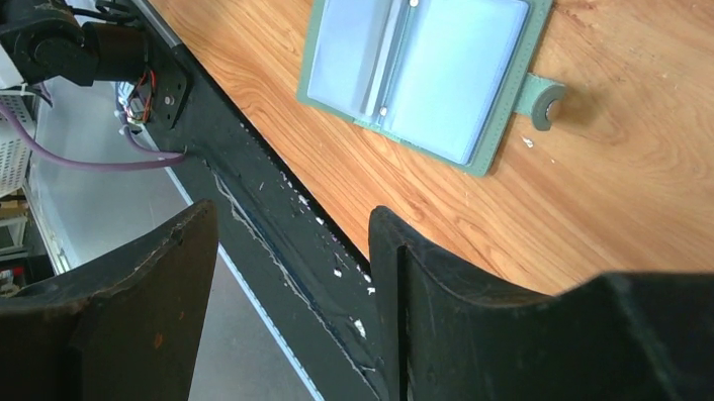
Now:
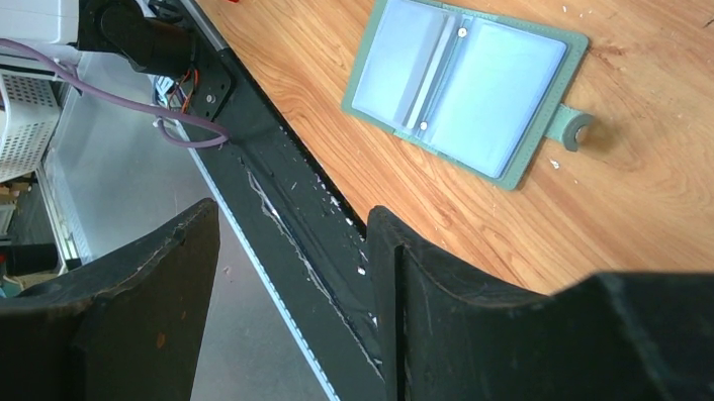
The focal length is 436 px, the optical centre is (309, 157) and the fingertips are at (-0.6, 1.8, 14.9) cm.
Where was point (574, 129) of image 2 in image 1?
[545, 106]
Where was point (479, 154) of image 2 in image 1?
[444, 138]
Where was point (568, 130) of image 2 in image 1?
[537, 107]
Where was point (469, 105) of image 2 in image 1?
[428, 84]
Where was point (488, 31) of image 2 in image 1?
out of view
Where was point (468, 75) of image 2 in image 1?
[424, 50]
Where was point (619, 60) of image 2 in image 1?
[590, 15]
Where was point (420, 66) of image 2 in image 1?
[372, 44]
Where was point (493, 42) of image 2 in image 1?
[447, 10]
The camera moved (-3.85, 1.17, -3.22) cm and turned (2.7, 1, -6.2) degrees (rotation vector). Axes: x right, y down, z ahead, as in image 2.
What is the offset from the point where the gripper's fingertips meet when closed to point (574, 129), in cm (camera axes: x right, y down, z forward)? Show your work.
Match in image 1: (545, 106)
Lens distortion: small
Corrected for the turn = (545, 106) rotated by (-2.7, -1, 6.2) degrees = (538, 152)
Shift in x = 538 − 574 = -36 px
Pixels from centre = 538 − 309 = 229 px
Depth = (focal length × move right − pixels from centre × move ahead) ÷ shift = (436 × (-3.85) − 229 × (-3.22)) ÷ (-36) = (-1678.6 − (-737.38)) ÷ (-36) = -941.22 ÷ (-36) = 26.1 cm
Right of the camera ≈ 16.1 cm
Down from the camera ≈ -1.7 cm
From the fingertips = (right, down, depth) − fingertips = (16.1, -1.7, 26.1) − (-0.6, 1.8, 14.9) = (16.7, -3.5, 11.2) cm
Between the fingers? no
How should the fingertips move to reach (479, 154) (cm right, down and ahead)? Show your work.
Match in image 1: (444, 138)
Lens distortion: small
Corrected for the turn = (444, 138) rotated by (-2.7, -1, 6.2) degrees = (436, 173)
Shift in x = 436 − 479 = -43 px
Pixels from centre = 436 − 309 = 127 px
Depth = (focal length × move right − pixels from centre × move ahead) ÷ shift = (436 × (-3.85) − 127 × (-3.22)) ÷ (-43) = (-1678.6 − (-408.94)) ÷ (-43) = -1269.66 ÷ (-43) = 29.5 cm
Right of the camera = (x − centre x) × depth ÷ focal length = (479 − 309) × 29.5 ÷ 436 = 11.5 cm
Down from the camera = (y − centre y) × depth ÷ focal length = (154 − 157) × 29.5 ÷ 436 = -0.2 cm
From the fingertips = (right, down, depth) − fingertips = (11.5, -0.2, 29.5) − (-0.6, 1.8, 14.9) = (12.1, -2.0, 14.6) cm
Between the fingers? no
